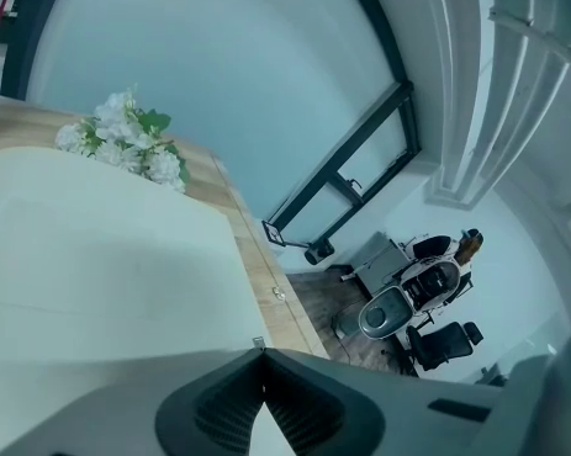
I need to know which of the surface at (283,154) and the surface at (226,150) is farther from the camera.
The surface at (283,154)

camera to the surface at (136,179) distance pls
14.5 centimetres

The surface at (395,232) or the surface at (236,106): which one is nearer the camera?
The surface at (236,106)

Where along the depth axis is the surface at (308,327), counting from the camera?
25.0 centimetres

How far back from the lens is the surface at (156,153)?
18.5 centimetres

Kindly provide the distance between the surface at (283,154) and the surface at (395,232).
225.8 centimetres

